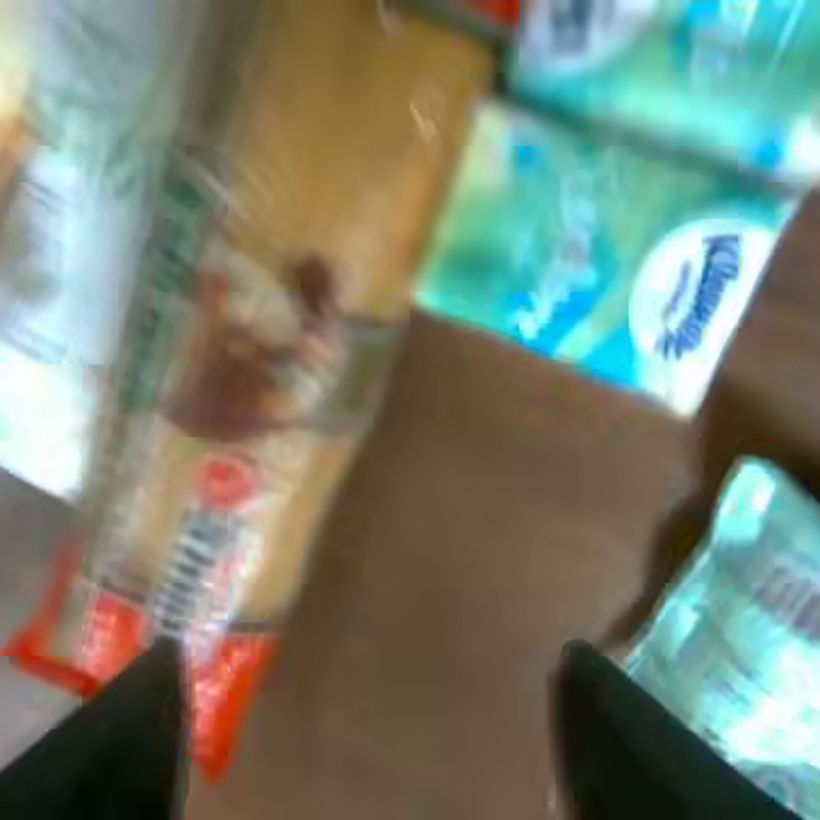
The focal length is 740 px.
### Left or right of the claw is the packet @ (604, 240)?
Right

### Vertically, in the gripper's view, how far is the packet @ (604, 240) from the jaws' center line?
Up 3.6 centimetres

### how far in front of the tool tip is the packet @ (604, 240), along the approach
9.8 centimetres

